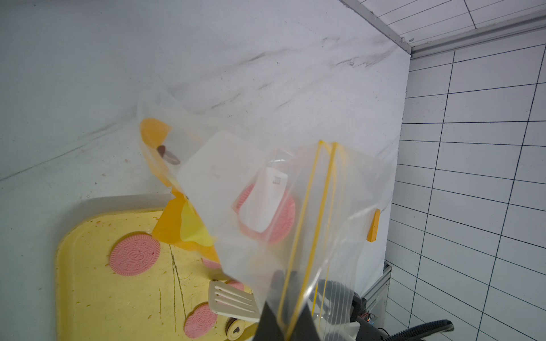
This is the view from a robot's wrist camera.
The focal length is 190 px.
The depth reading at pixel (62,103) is 16 cm.
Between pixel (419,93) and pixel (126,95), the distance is 76 cm.
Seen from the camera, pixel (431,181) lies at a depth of 61 cm.
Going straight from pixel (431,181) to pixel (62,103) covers 81 cm.
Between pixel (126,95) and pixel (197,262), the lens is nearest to pixel (126,95).
